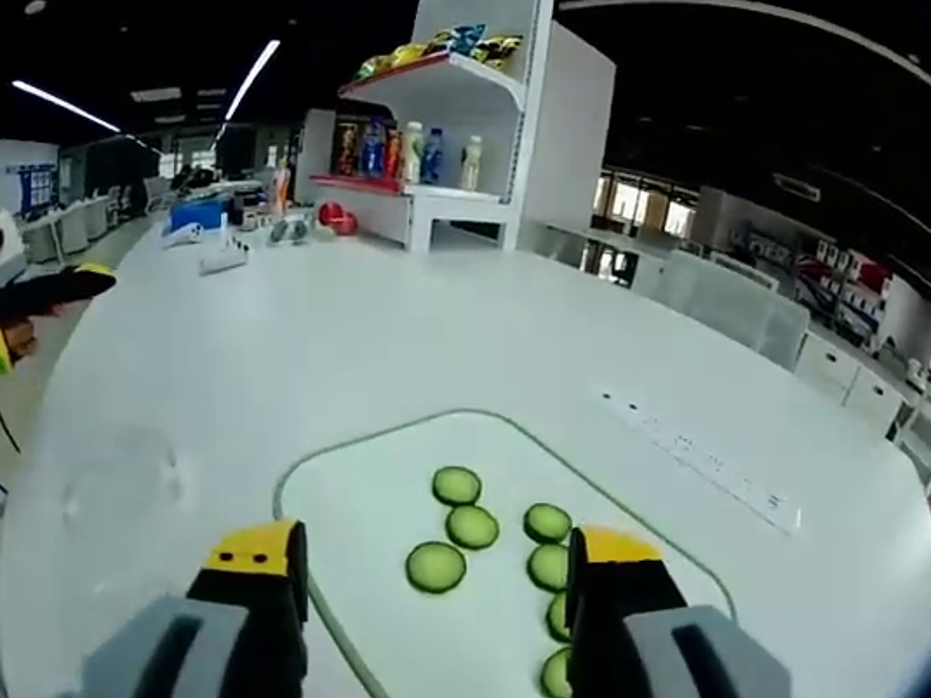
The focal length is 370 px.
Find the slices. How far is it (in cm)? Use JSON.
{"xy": [455, 486], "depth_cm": 23.0}
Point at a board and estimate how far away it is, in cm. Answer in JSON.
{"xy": [368, 509], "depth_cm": 20.9}
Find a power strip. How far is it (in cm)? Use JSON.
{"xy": [698, 451], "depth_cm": 29.9}
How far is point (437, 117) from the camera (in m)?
1.089
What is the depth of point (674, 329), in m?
0.643
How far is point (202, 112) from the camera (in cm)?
426.2
